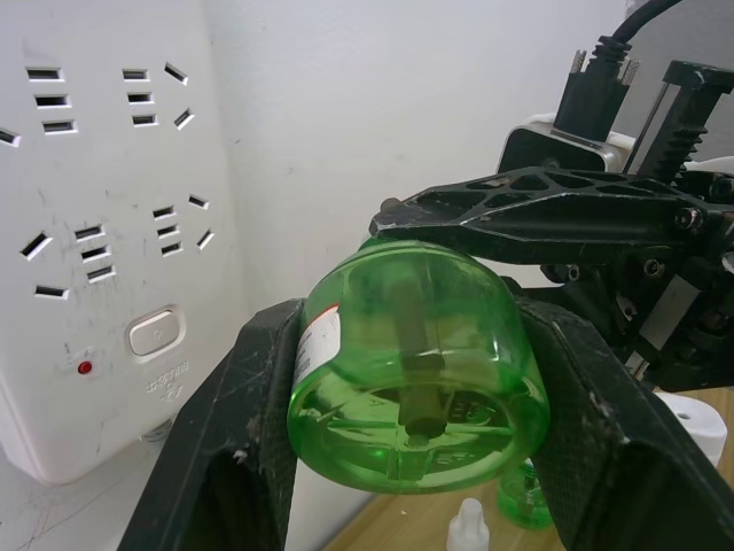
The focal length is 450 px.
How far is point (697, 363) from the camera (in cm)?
11.4
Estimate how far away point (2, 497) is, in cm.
16.3
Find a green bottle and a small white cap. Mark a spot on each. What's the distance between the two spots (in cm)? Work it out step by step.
Green bottle: pixel (419, 396), depth ≈ 6.7 cm
Small white cap: pixel (467, 528), depth ≈ 28.5 cm
Gap across the image ≈ 15.4 cm
Depth gap = 28.5 − 6.7 = 21.8 cm
Total distance = √(gap across the image² + depth gap²) = √(15.4² + 21.8²) = 26.7 cm
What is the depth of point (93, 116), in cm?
12.9
